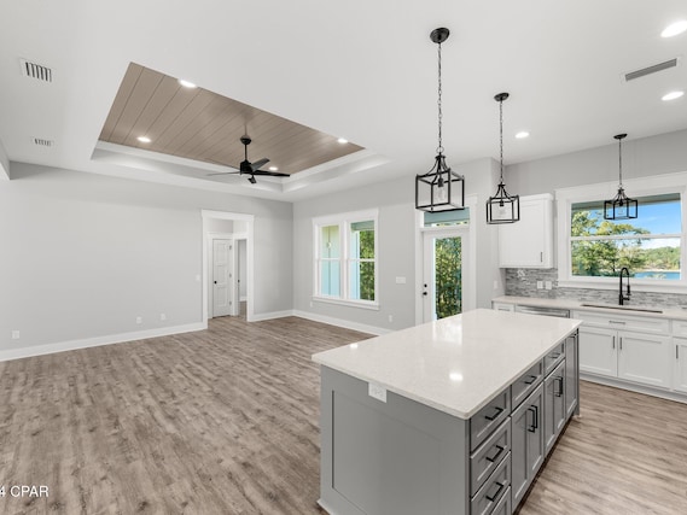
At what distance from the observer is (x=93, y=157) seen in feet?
16.3

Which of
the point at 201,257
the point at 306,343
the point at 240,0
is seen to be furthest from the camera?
the point at 201,257

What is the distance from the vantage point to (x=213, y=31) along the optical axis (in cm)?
212

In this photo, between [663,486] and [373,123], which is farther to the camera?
[373,123]

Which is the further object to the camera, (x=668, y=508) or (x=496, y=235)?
(x=496, y=235)

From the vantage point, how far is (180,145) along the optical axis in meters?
5.01

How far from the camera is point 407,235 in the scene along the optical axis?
5.75 metres

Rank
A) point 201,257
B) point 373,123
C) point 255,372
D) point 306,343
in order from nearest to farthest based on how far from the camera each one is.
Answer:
point 373,123, point 255,372, point 306,343, point 201,257

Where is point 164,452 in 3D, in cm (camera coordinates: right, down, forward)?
(-136, 149, 251)

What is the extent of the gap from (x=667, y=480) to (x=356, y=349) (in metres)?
2.27

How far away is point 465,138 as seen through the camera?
13.0 ft

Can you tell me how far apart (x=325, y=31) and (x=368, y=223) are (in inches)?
183

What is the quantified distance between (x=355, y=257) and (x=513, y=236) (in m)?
3.19

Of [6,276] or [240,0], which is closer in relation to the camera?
[240,0]

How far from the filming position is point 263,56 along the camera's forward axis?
7.75 feet

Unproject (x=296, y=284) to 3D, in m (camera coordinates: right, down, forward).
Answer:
(-1.17, 0.66, 8.23)

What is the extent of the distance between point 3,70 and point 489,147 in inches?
192

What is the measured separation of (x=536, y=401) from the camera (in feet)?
6.63

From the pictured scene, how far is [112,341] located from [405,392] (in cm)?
601

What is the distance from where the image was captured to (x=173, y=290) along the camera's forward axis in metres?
6.32

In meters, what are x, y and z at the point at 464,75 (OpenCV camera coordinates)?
(0.98, -1.47, 2.62)

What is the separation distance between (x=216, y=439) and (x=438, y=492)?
2.01 meters

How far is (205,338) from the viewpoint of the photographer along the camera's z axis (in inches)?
237
